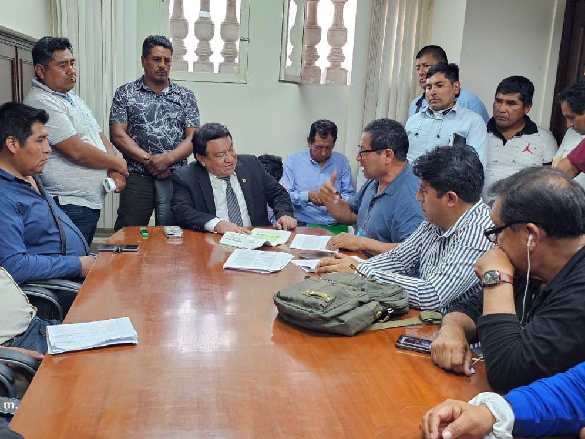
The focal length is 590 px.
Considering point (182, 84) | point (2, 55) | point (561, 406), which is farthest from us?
point (182, 84)

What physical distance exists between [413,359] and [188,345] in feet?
2.14

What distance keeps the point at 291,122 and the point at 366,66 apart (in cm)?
100

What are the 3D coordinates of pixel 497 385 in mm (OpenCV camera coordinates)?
(525, 426, 1562)

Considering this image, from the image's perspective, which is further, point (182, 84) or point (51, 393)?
point (182, 84)

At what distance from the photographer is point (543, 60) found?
4931 mm

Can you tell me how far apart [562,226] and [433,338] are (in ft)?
1.73

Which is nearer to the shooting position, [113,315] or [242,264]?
[113,315]

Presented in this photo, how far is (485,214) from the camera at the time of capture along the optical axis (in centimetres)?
221

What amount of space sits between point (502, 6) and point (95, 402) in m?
4.55

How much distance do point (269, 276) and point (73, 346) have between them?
39.1 inches

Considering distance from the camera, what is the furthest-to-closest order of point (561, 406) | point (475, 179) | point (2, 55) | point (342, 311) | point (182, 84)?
point (182, 84)
point (2, 55)
point (475, 179)
point (342, 311)
point (561, 406)

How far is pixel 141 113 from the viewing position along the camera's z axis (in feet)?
13.2

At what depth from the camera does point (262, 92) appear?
19.1 feet

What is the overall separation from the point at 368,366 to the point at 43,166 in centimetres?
192

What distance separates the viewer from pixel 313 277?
2.23 m

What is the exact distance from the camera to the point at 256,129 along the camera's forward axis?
5900 millimetres

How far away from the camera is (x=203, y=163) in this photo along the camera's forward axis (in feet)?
11.8

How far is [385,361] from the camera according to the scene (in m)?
1.70

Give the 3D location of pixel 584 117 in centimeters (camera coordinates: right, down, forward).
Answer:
(173, -60, 365)

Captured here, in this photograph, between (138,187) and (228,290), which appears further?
(138,187)

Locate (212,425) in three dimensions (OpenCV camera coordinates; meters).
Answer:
(-0.18, 0.46, 1.32)

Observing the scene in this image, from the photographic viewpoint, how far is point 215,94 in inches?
225
